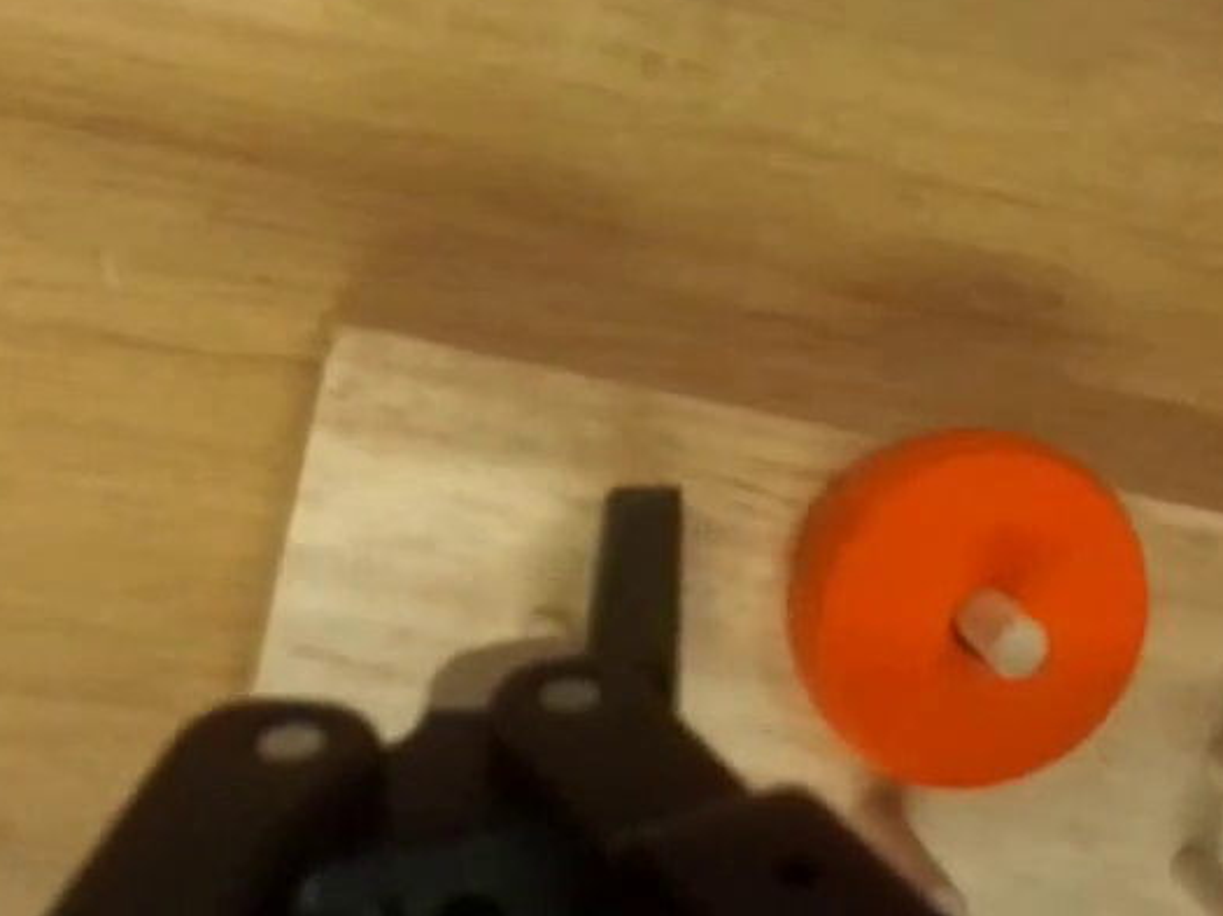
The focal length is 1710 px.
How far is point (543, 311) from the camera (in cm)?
17.2
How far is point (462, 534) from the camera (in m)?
0.163
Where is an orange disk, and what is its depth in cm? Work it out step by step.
Location: (898, 595)
Endpoints: (800, 681), (1136, 530)
Size in the image = √((1136 − 800)² + (681 − 530)²) = 368 px
Real size ≈ 3.6 cm
Distance = focal length × real size / size in the image = 1710 × 3.6 / 368 = 16.7 cm
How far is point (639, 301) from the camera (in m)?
0.174
